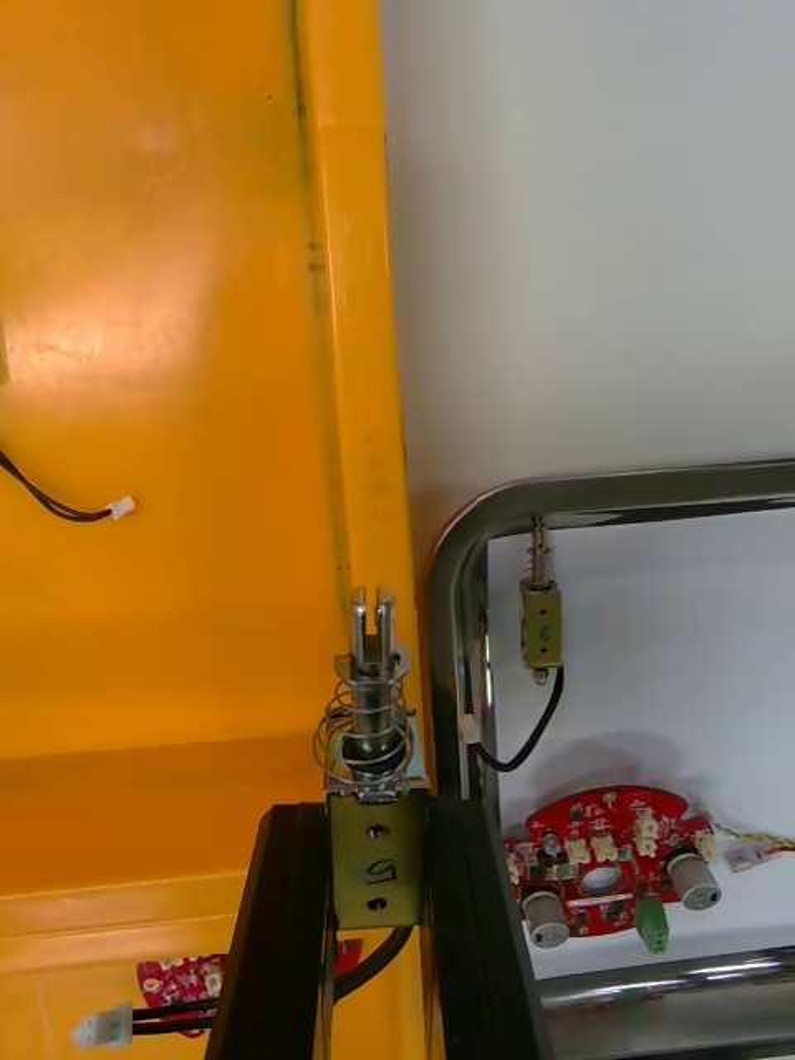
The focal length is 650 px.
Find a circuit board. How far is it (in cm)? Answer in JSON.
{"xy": [597, 855], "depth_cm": 26.3}
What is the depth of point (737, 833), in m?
0.280
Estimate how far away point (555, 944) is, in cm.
26.5
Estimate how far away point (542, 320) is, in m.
0.228
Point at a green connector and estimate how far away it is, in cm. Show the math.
Location: (650, 918)
Opposite edges: (636, 925), (668, 925)
Apparent span = 668 - 636 = 32 px
Physical span ~ 1.3 cm
Distance from the camera = focal length * physical span / apparent span = 650 * 1.3 / 32 = 26.4 cm
